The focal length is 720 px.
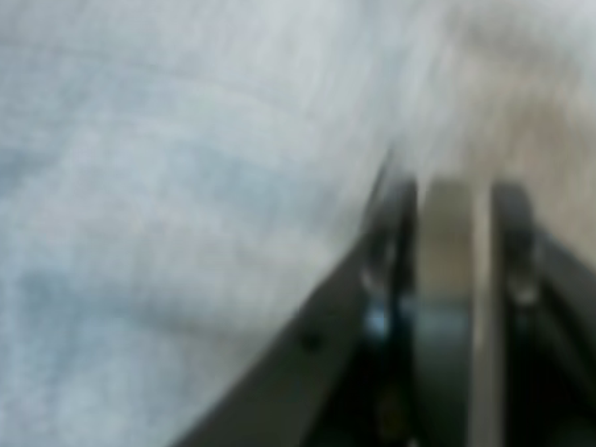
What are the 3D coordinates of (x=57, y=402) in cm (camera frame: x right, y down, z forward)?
(-7.2, 5.6, 24.3)

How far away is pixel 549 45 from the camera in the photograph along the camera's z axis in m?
0.192

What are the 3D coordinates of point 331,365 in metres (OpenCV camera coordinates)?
(0.004, 0.016, 0.080)

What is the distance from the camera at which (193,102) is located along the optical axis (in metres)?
0.227

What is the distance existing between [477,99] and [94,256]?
123 mm

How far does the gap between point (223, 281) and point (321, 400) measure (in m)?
0.150

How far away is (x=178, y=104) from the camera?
0.228 m

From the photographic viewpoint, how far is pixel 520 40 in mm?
195

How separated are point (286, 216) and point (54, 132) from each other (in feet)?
0.244

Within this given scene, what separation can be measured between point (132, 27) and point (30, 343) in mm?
100

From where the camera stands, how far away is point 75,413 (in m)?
0.241

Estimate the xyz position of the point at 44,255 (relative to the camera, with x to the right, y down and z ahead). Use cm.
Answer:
(-7.3, 1.0, 24.0)

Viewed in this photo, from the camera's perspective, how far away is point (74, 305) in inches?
9.36

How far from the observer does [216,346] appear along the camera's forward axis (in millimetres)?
225

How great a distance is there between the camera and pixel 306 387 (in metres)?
0.078

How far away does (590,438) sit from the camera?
7.3 cm

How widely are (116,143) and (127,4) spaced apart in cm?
4.0

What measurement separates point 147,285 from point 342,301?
147mm
